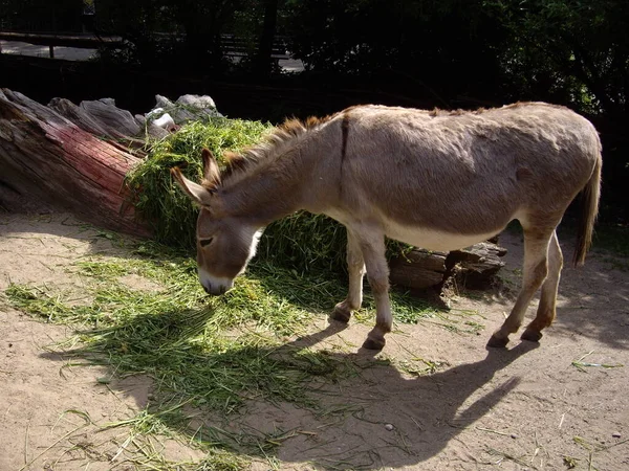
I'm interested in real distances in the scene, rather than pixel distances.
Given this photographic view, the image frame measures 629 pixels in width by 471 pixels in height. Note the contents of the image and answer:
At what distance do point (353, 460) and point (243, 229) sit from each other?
1.85 meters

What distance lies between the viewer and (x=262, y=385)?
4082 millimetres

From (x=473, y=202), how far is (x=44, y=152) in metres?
4.33

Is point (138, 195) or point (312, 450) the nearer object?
point (312, 450)

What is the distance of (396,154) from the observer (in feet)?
14.3

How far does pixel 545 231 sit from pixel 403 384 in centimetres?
156

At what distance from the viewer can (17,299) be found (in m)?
4.69

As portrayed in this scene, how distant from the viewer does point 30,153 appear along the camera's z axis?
637 centimetres

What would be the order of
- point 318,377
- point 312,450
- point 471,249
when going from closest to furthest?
point 312,450 → point 318,377 → point 471,249

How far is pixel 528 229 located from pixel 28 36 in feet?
45.3

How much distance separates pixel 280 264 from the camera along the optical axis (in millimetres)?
5766

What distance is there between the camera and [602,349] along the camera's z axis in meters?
5.05

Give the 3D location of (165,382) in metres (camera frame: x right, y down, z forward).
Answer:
(-0.94, 0.92, 3.96)

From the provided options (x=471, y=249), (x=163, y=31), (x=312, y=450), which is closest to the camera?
(x=312, y=450)

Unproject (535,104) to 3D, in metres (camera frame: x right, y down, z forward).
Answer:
(1.72, -1.03, 4.93)

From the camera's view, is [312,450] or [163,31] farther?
[163,31]

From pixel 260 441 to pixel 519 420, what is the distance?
1.68m

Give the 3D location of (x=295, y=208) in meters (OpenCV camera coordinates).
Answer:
(-0.14, -0.20, 4.64)

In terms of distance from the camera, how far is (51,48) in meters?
14.2

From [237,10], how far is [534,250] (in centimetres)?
828

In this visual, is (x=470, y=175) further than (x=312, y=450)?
Yes

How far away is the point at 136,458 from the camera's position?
3.24 m

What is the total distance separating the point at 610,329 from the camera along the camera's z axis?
543cm
